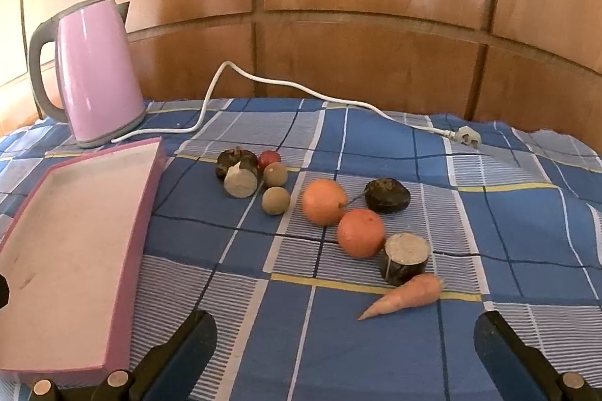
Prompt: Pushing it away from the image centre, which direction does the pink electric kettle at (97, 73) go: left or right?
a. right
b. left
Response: b

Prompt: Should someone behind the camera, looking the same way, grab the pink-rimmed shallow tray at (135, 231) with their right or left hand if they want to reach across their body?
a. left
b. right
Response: b

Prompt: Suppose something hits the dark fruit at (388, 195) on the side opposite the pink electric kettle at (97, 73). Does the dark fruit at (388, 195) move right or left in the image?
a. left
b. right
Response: a

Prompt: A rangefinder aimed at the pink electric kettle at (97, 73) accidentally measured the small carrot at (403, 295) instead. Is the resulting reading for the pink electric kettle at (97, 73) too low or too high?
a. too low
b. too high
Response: a

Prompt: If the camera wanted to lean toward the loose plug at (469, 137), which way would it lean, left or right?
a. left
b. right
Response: b

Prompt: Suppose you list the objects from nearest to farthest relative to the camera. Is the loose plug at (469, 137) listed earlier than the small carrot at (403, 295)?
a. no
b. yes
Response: a

